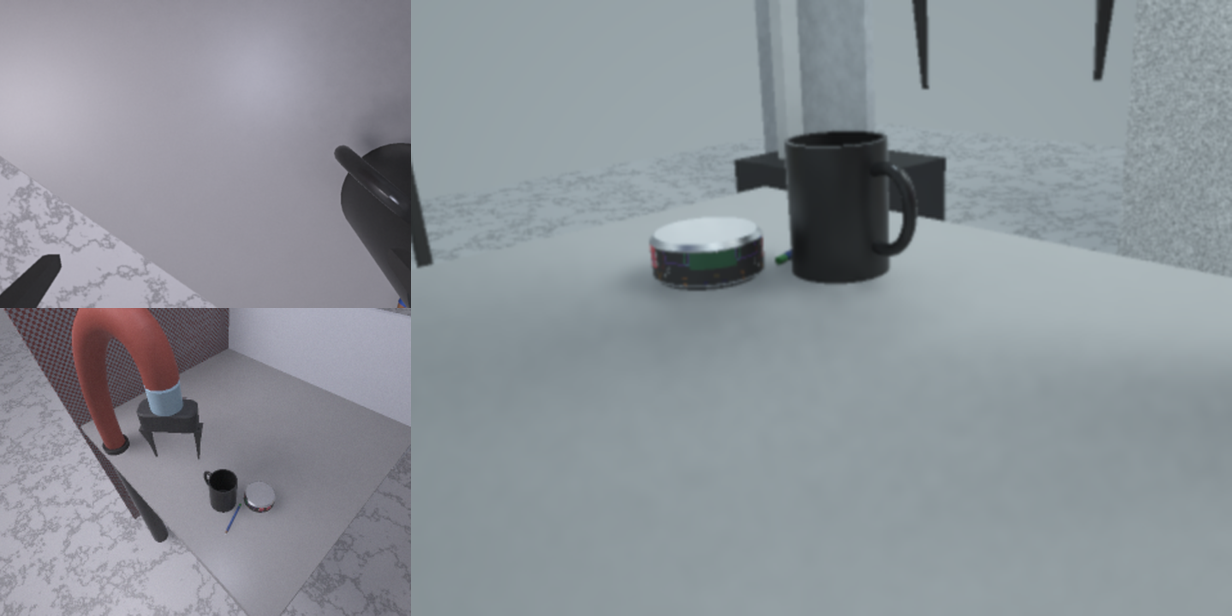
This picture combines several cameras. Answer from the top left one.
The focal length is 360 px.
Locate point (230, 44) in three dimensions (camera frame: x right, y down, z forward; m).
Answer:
(0.015, -0.069, 0.228)

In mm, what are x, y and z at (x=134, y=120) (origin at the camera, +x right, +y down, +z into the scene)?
(-47, -22, 246)

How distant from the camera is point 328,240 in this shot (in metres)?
0.264

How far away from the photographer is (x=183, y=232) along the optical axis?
26.8 cm

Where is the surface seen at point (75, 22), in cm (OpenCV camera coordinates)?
(-8.1, -8.2, 23.0)

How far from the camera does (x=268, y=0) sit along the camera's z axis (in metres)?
0.219

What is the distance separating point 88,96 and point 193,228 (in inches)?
4.64

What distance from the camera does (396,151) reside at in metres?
0.226

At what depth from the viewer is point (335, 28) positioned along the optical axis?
0.727 ft

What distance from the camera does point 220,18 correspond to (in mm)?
224

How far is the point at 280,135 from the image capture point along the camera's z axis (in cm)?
24.3

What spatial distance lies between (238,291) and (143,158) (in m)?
0.128

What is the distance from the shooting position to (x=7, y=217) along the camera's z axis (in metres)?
1.156

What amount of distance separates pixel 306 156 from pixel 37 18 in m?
0.195

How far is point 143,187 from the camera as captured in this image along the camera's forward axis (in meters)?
0.260

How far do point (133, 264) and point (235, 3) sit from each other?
3.585 feet

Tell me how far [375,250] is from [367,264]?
0.084 metres
